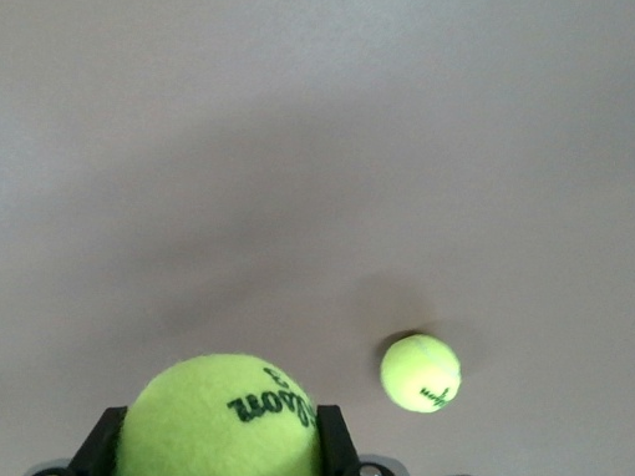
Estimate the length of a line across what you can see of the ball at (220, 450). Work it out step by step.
True span ≈ 5.7 cm
Edge pixels: (116, 450), (319, 450)
Apparent span = 319 - 116 = 203 px
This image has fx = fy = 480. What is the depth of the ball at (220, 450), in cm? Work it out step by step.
Distance = focal length × true span / apparent span = 480 × 5.7 / 203 = 13.5 cm
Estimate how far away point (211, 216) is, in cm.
43.6
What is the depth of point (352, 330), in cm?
46.5
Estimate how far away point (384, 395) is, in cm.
48.7
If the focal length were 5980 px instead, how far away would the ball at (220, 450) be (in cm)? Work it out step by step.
Distance = focal length × true span / apparent span = 5980 × 5.7 / 203 = 167.9 cm
